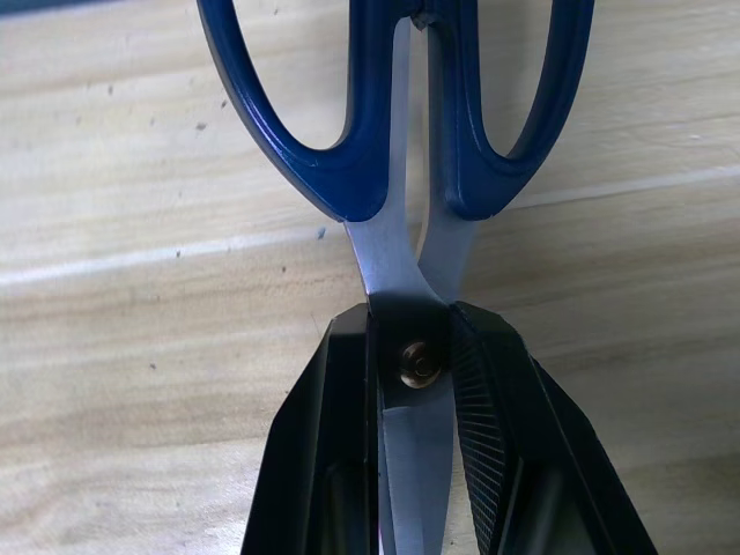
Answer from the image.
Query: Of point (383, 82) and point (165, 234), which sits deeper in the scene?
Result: point (165, 234)
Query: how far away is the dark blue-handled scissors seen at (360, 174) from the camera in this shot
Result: ~8.2 centimeters
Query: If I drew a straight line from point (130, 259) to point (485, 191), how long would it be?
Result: ~12.1 centimeters
